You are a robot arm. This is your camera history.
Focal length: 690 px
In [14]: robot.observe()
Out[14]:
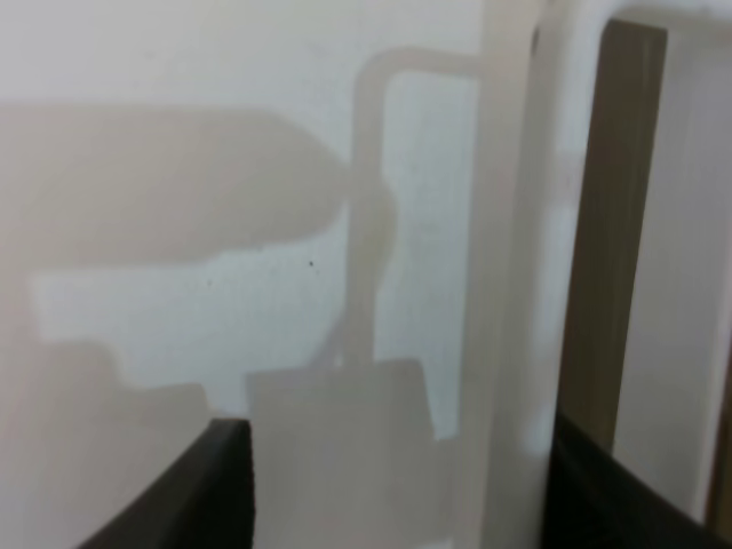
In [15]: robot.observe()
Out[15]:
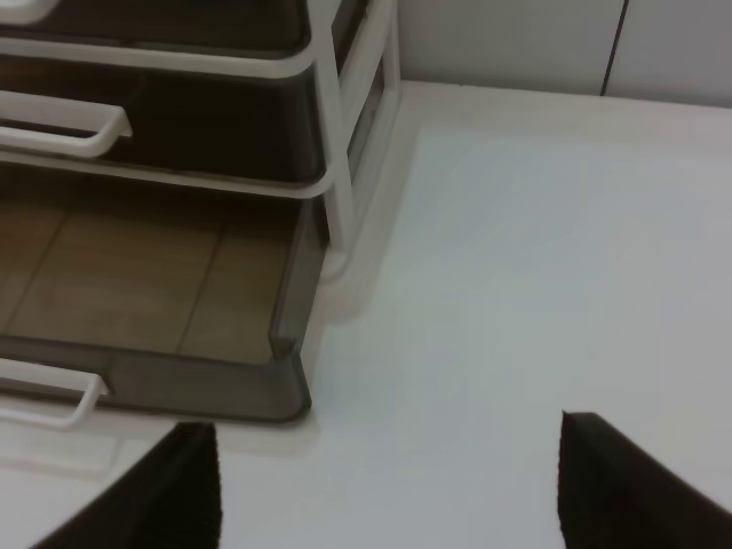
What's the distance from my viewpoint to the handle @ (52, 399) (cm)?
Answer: 44
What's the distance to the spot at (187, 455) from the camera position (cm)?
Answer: 10
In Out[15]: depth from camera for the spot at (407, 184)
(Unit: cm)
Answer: 53
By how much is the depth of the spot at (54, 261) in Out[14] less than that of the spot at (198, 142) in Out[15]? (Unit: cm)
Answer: 26
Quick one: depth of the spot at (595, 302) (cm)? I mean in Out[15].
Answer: 47
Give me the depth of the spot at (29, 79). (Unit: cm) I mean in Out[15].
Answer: 37
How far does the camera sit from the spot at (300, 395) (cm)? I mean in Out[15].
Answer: 41
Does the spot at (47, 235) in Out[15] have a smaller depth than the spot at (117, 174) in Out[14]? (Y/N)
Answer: N
